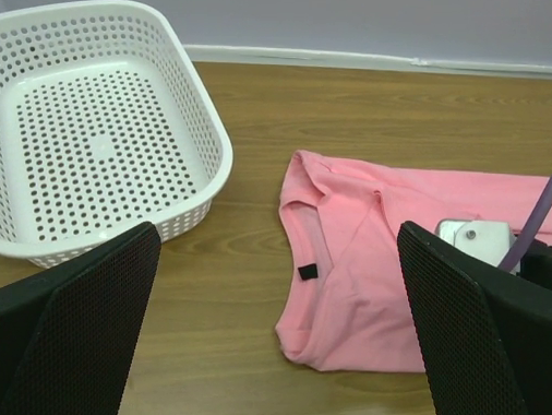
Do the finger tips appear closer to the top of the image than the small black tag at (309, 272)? Yes.
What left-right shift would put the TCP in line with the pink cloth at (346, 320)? Right: 5.7 centimetres.
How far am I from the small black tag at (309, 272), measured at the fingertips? 31.0 centimetres.
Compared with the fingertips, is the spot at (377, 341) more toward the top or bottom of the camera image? Bottom.
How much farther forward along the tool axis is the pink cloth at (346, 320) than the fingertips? 7.5 centimetres.
